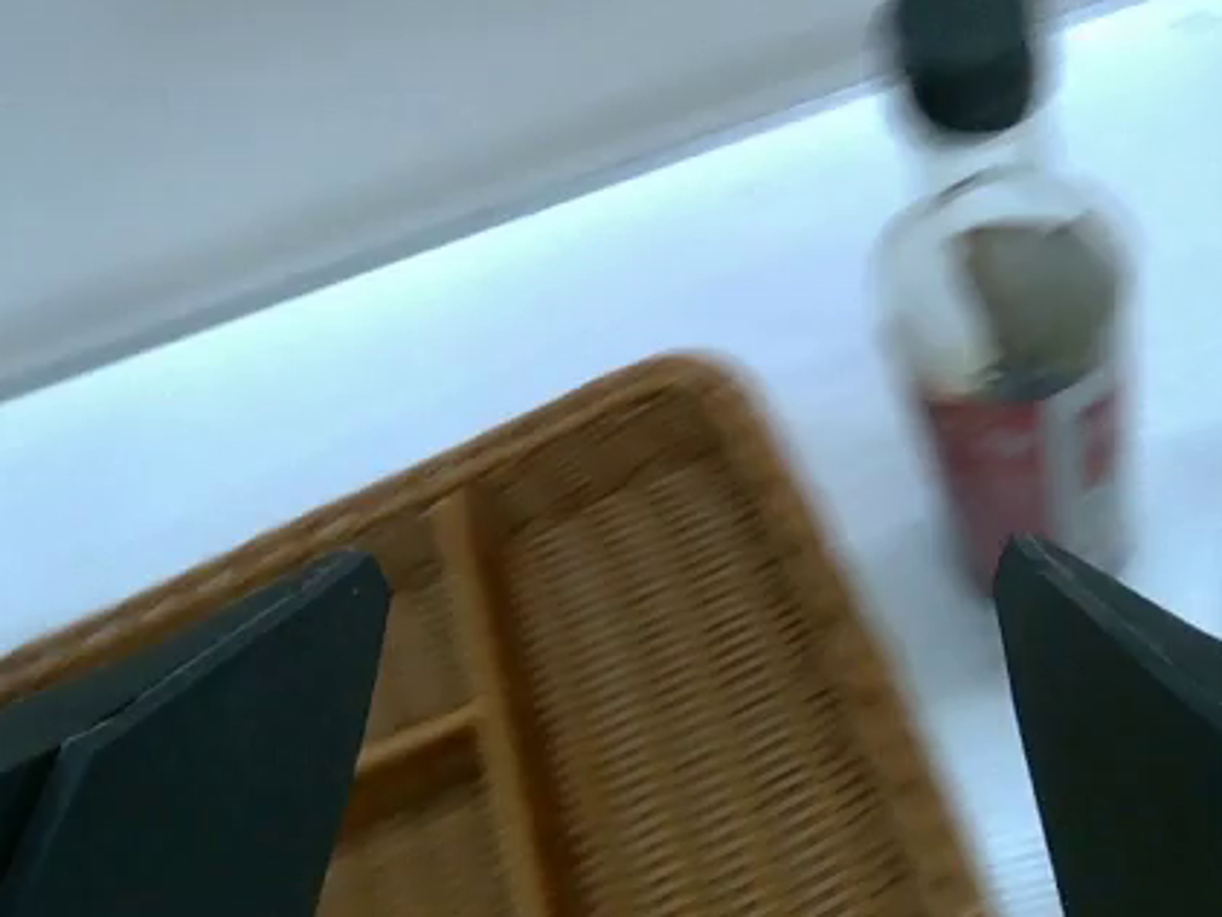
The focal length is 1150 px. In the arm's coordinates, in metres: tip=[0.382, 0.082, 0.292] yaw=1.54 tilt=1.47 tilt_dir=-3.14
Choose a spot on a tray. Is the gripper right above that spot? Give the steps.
Tray: pixel (651, 860)
Going straight down, the gripper lands at: (940, 897)
Offset right in the picture ≈ -0.105 m
Offset up in the picture ≈ 0.028 m
Picture right, in the arm's axes = (cos(yaw), sin(yaw)) = (cos(1.54), sin(1.54)) = (0.031, 1.000)
Picture up, in the arm's axes = (-sin(yaw), cos(yaw)) = (-1.000, 0.031)
Move = offset right × picture right + offset up × picture up = -0.105 × (0.031, 1.000) + 0.028 × (-1.000, 0.031) = (-0.031, -0.104) m
Goal = tip + move = (0.382, 0.082) + (-0.031, -0.104) = (0.351, -0.022) m
Distance to move = √((-0.031)² + (-0.104)²) = 0.109 m
Lined up (within 0.02 m)? 0.109 ≥ 0.02, so no
